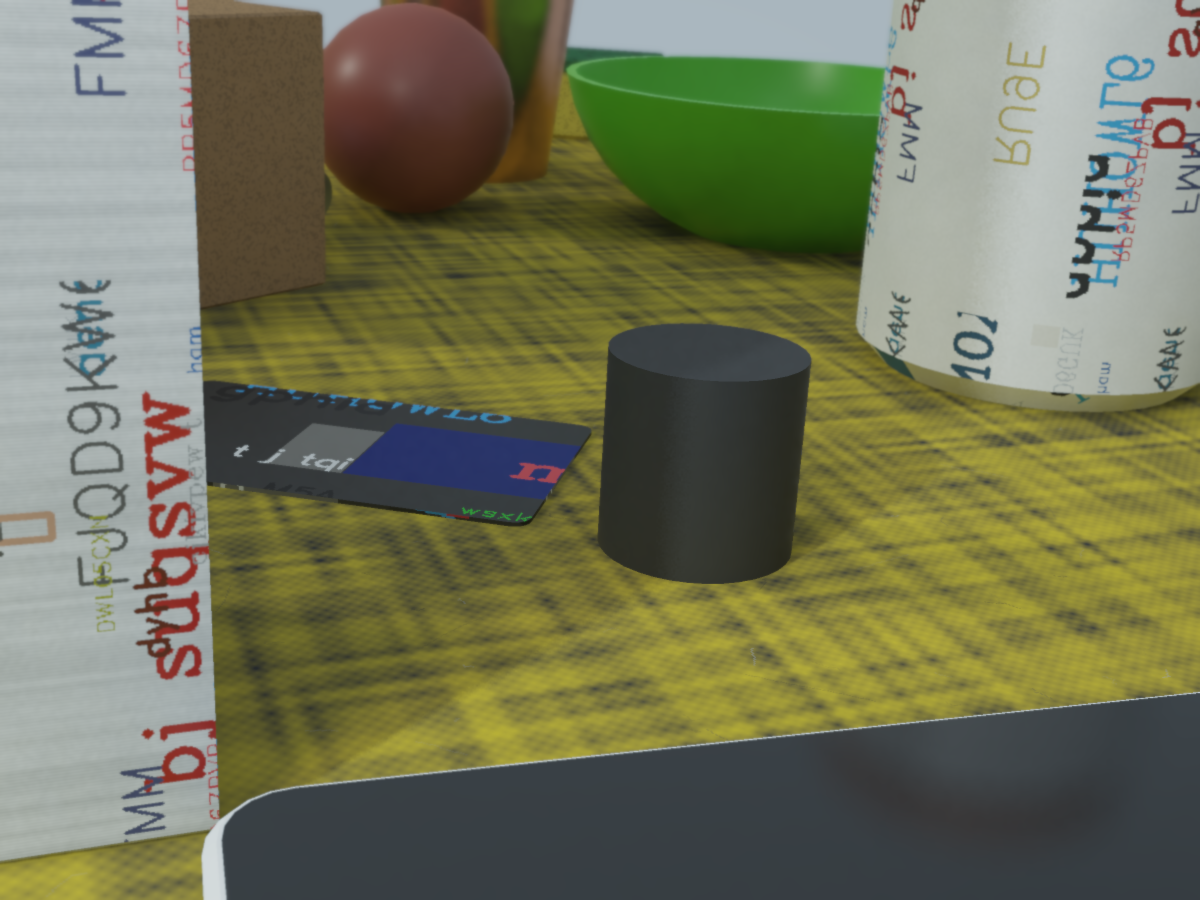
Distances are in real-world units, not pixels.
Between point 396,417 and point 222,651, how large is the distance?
0.102 metres

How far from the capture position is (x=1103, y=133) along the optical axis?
313 mm

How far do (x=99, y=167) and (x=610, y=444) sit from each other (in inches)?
4.58

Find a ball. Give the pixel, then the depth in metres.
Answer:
(414,108), 0.465 metres

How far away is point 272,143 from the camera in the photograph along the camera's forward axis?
1.261 ft

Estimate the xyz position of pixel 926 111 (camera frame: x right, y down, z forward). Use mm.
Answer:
(71, -74, 333)

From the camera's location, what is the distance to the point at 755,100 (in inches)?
22.14

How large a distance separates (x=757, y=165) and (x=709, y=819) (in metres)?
0.298

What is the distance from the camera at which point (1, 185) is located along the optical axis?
0.467 ft

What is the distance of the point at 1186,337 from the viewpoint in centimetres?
33.5

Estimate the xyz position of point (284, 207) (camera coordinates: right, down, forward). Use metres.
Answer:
(-0.081, -0.063, 0.393)

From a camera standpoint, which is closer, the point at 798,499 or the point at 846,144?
the point at 798,499

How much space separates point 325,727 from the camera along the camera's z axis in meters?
0.197

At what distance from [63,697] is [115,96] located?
0.063 m

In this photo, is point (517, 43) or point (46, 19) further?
point (517, 43)

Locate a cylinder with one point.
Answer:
(702, 451)

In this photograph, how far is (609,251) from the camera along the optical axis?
1.534ft

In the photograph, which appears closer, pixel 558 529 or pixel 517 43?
pixel 558 529

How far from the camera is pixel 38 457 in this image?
152 millimetres
